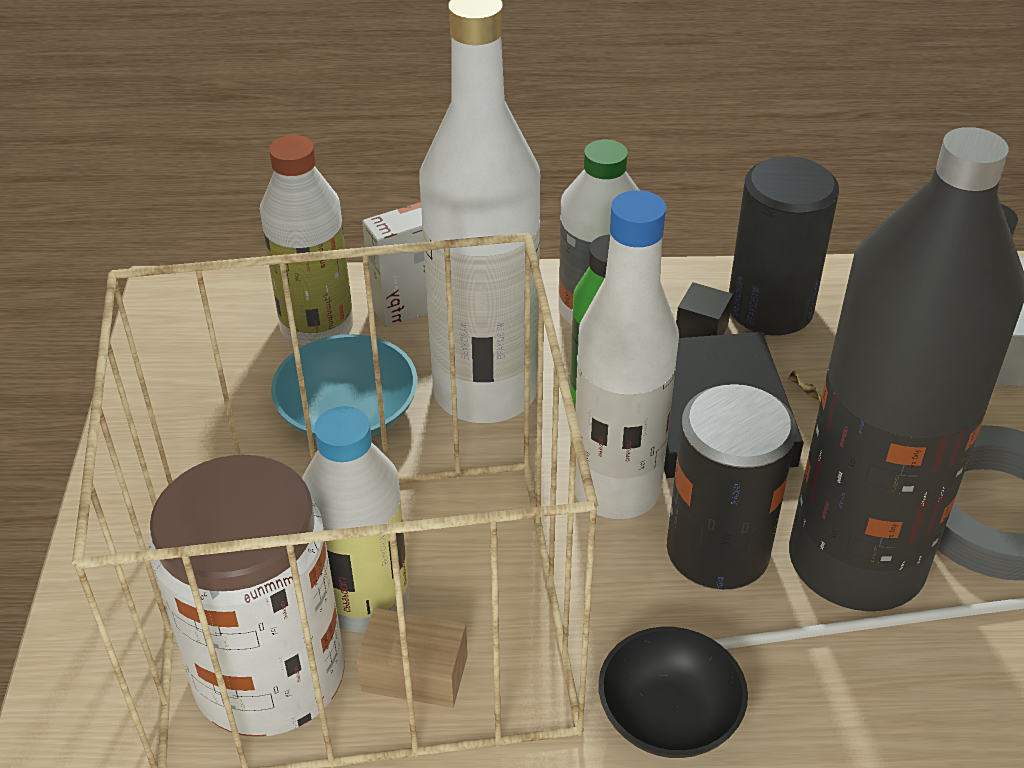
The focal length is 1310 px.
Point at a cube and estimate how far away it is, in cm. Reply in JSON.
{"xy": [703, 311], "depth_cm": 96.2}
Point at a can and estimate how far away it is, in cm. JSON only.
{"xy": [729, 485], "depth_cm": 74.9}
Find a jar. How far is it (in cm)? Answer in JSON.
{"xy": [249, 593], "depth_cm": 65.7}
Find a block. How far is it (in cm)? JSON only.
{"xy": [426, 654], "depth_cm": 74.8}
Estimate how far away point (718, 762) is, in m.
0.735
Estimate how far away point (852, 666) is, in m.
0.780
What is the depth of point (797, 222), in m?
0.912
